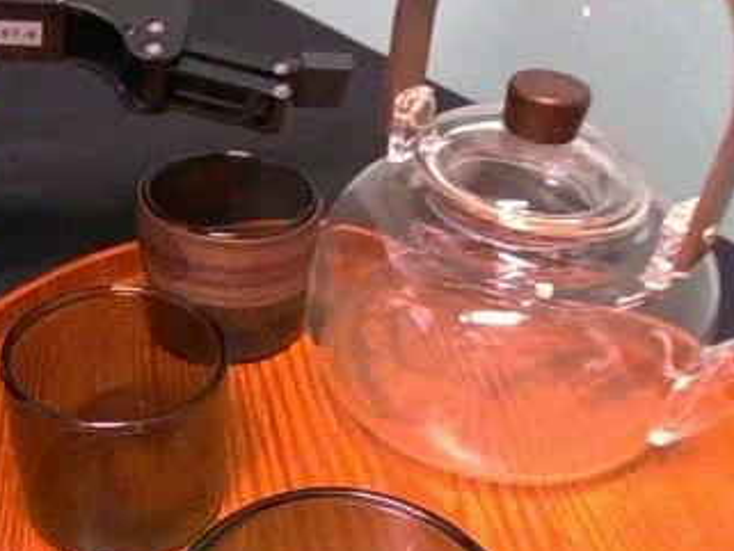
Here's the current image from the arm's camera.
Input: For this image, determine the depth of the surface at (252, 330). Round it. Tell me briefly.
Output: Along the camera's viewing axis, the surface at (252, 330) is 34 cm out.
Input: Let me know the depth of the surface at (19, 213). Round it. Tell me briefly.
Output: The surface at (19, 213) sits 44 cm from the camera.
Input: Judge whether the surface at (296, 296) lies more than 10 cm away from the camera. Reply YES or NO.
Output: YES
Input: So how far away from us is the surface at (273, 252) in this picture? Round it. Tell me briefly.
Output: From the lens, the surface at (273, 252) is about 32 cm away.
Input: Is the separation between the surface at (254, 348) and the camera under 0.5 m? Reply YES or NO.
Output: YES
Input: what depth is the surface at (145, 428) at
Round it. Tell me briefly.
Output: Seen from the camera, the surface at (145, 428) lies at a depth of 23 cm.
